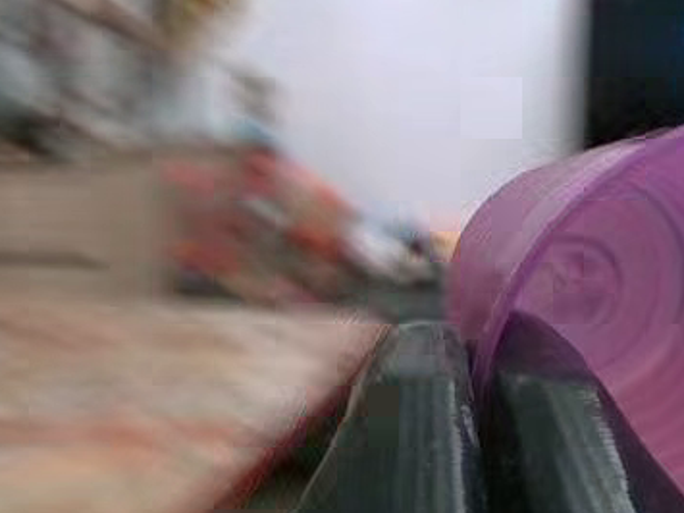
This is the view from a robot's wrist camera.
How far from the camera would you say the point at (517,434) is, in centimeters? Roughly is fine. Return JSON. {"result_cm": 7}
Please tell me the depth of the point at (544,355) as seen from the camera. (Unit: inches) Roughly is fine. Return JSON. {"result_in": 3}
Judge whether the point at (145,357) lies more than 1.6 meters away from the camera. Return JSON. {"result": false}
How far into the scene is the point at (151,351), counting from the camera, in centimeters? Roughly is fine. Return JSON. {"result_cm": 91}
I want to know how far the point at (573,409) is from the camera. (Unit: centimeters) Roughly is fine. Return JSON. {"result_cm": 7}
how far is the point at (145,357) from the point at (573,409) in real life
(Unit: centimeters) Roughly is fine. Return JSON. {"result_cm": 87}
